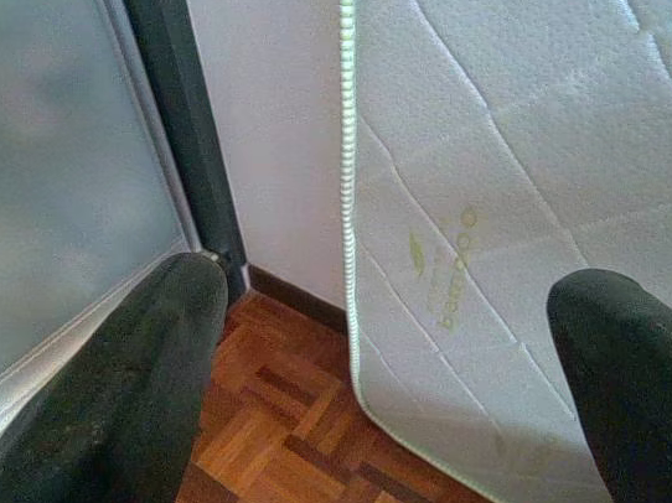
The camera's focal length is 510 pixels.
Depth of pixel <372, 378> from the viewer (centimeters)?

69.7 cm

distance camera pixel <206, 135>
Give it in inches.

30.2 in

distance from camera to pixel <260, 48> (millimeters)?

612 mm

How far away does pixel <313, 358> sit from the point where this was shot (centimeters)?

89.1 cm

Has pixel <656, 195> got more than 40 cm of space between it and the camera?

No

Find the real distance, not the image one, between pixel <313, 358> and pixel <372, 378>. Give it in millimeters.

214 mm

